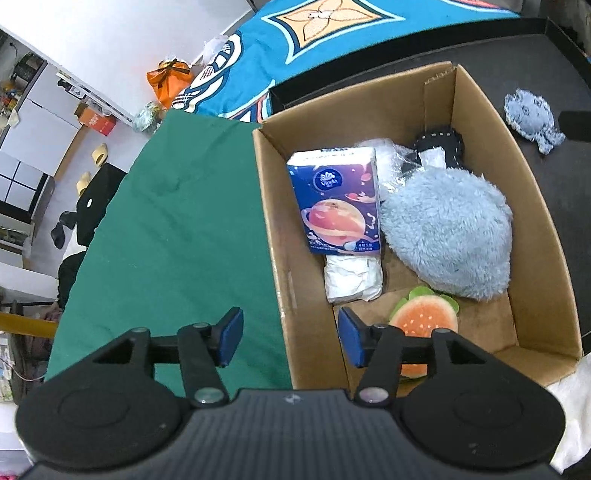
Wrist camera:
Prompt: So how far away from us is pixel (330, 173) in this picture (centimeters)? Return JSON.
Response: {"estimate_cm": 15.0}

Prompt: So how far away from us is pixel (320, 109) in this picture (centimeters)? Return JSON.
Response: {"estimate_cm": 17.0}

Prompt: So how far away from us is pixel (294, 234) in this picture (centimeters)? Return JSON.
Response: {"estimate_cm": 17.5}

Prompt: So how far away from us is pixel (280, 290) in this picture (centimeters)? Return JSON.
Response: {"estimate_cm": 13.9}

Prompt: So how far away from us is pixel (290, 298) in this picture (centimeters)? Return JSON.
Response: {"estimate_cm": 14.2}

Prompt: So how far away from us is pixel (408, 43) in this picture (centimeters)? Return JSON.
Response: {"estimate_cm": 23.6}

